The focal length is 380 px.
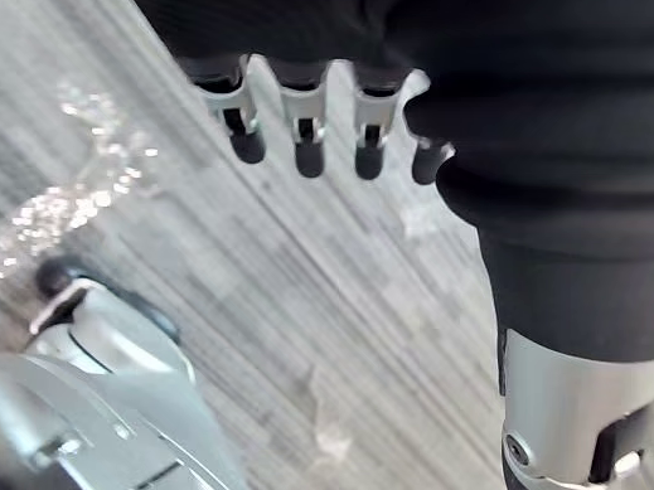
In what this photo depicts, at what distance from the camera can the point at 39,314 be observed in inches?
18.57

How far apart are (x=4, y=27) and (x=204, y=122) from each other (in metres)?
0.24

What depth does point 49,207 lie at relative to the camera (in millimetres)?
477

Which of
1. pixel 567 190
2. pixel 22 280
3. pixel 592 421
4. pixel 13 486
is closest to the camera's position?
pixel 567 190

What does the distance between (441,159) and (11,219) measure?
1.678 ft

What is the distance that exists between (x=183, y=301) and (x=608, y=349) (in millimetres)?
537

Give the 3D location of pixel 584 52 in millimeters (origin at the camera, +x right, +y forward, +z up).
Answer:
(29, 41, 22)

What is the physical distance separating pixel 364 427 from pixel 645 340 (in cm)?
66.4

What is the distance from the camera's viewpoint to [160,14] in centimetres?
8.9

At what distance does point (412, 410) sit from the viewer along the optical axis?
0.70 meters

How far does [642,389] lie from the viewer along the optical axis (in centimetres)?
7.2

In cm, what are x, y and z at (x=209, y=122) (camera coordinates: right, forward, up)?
(-16.6, 55.0, 17.4)

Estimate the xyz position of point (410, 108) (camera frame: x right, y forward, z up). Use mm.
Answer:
(15, 68, 25)

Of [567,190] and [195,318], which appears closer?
[567,190]

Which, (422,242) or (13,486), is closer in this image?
(13,486)

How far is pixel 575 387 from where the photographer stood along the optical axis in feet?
0.25

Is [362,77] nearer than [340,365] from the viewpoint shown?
Yes

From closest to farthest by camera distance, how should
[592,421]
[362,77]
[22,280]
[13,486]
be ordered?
[592,421]
[362,77]
[13,486]
[22,280]

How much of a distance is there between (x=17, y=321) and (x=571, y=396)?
1.857 ft

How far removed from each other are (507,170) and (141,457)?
0.21 m

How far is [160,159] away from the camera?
52.5 centimetres

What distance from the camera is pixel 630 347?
6.4 cm

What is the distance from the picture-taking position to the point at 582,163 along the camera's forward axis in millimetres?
49
